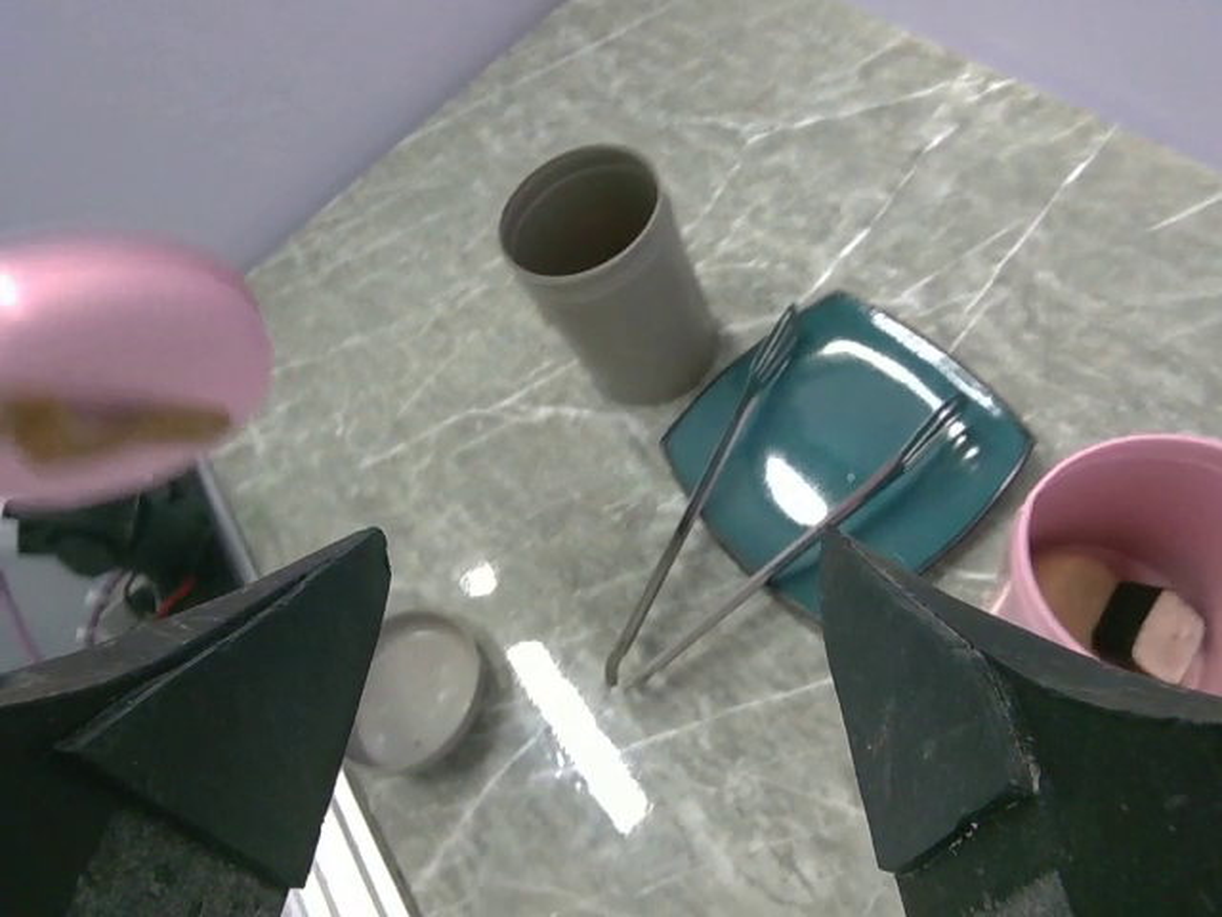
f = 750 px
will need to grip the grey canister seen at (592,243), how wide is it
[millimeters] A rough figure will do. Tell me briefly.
Probably around 97 mm.
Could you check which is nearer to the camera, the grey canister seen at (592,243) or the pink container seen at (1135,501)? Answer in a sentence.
The pink container is the nearer one.
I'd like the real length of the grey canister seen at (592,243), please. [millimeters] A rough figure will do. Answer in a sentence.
I'd guess 180 mm.
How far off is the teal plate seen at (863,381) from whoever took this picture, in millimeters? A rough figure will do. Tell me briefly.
Depth: 493 mm.
